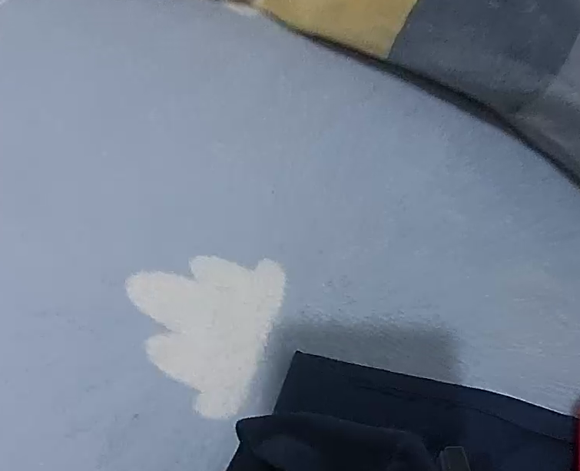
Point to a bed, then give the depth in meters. (25, 222), 0.237m
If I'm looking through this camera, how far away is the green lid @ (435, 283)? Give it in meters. Can't see any green lid.
